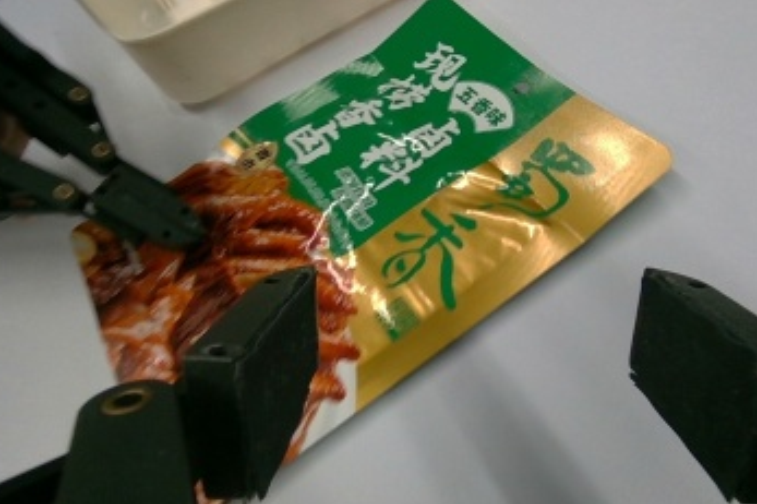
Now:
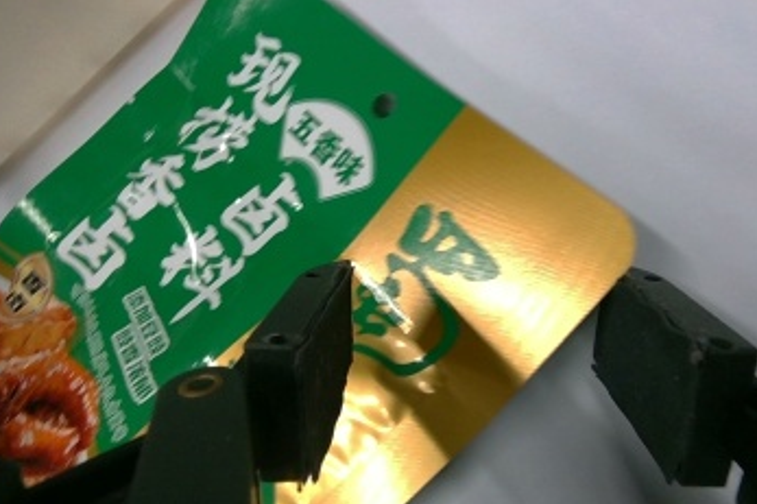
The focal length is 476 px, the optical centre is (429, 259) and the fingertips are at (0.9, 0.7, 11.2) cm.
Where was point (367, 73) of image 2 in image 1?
[511, 70]
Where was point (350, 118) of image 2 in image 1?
[498, 93]
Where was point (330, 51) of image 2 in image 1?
[487, 56]
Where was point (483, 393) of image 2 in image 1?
[582, 226]
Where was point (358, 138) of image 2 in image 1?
[503, 103]
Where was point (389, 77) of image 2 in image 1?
[526, 74]
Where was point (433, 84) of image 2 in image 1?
[555, 80]
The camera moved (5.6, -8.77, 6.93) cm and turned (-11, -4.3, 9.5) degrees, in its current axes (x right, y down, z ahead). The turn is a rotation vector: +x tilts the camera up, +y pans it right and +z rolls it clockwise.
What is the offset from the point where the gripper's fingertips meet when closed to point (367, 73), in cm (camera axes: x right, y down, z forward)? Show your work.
In image 1: (511, 70)
Lens distortion: small
Without the rotation = (511, 70) rotated by (11, 4.3, -9.5) degrees = (514, -66)
Parallax in x = 514 − 367 = 147 px
Pixels from centre = 514 − 429 = 85 px
Depth = (focal length × move right − pixels from centre × move ahead) / parallax = (476 × 5.6 − 85 × 6.93) / 147 = (2665.6 − 589.05) / 147 = 2076.55 / 147 = 14.1 cm
Right of the camera = (x − centre x) × depth / focal length = (367 − 429) × 14.1 / 476 = -1.8 cm
Down from the camera = (y − centre y) × depth / focal length = (73 − 259) × 14.1 / 476 = -5.5 cm
From the fingertips = (right, down, depth) − fingertips = (-1.8, -5.5, 14.1) − (0.9, 0.7, 11.2) = (-2.7, -6.2, 2.9) cm
Between the fingers? no
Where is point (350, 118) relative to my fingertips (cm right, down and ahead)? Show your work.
In image 1: (498, 93)
Lens distortion: small
Without the rotation = (498, 93) rotated by (11, 4.3, -9.5) degrees = (504, -35)
Parallax in x = 504 − 350 = 154 px
Pixels from centre = 504 − 429 = 75 px
Depth = (focal length × move right − pixels from centre × move ahead) / parallax = (476 × 5.6 − 75 × 6.93) / 154 = (2665.6 − 519.75) / 154 = 2145.85 / 154 = 13.9 cm
Right of the camera = (x − centre x) × depth / focal length = (350 − 429) × 13.9 / 476 = -2.3 cm
Down from the camera = (y − centre y) × depth / focal length = (118 − 259) × 13.9 / 476 = -4.1 cm
From the fingertips = (right, down, depth) − fingertips = (-2.3, -4.1, 13.9) − (0.9, 0.7, 11.2) = (-3.2, -4.8, 2.7) cm
Between the fingers? no
